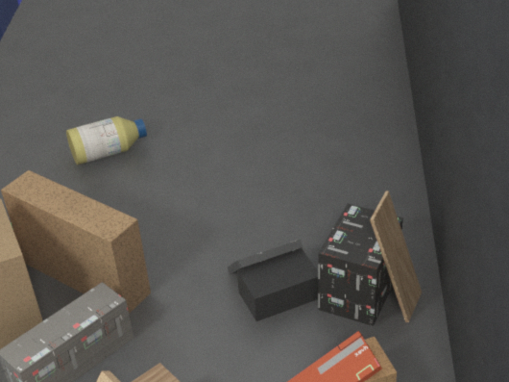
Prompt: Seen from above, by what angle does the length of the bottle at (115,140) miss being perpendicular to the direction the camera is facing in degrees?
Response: 24

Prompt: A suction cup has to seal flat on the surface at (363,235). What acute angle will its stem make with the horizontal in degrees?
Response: 90

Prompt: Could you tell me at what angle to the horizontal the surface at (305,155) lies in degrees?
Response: 0

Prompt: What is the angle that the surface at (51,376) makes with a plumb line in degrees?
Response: 0

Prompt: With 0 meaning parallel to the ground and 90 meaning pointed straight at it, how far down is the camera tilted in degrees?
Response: 39

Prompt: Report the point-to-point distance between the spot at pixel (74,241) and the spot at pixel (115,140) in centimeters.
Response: 31

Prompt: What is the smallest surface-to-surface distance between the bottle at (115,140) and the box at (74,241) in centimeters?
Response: 17

